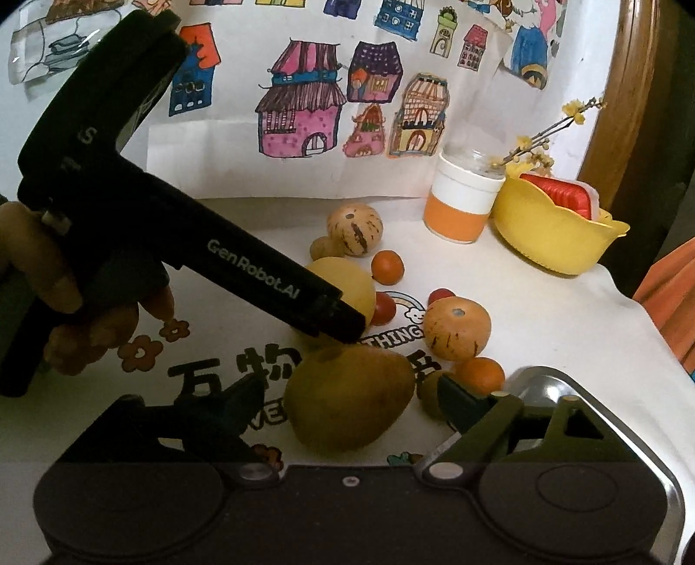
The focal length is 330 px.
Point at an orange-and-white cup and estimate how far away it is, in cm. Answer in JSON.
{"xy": [464, 191], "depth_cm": 32.7}
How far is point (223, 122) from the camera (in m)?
0.227
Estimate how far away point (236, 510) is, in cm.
4.3
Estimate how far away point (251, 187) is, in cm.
26.9
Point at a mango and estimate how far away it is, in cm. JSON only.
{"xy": [346, 395], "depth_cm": 13.3}
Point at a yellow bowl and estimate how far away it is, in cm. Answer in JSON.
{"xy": [548, 234], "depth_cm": 32.0}
